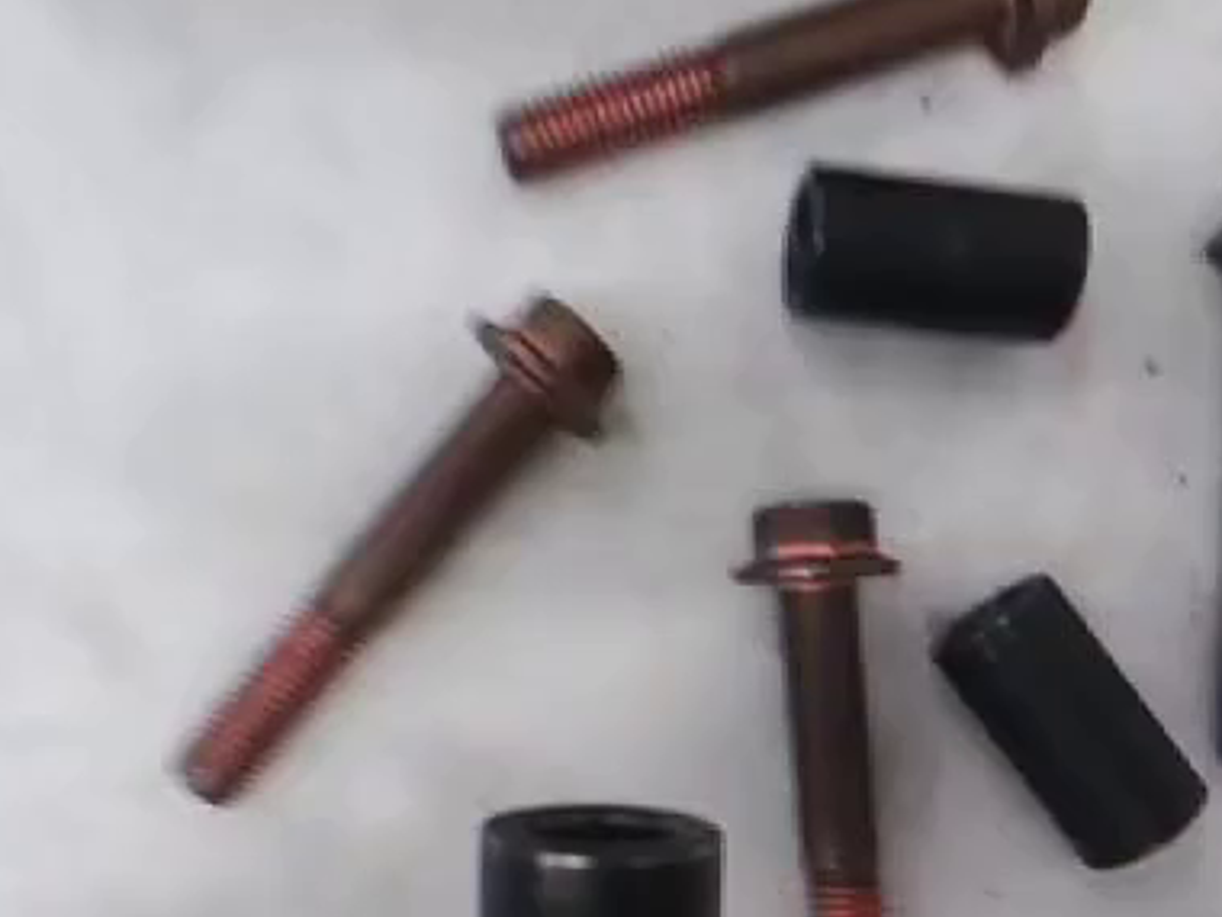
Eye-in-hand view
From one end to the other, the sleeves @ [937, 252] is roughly 1.4 in.
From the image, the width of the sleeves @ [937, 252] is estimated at 0.7 in.
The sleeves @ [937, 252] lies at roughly 7.4 in from the camera.
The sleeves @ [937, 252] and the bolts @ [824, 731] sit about 2.3 in from each other.
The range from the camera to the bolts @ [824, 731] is 7.6 in.
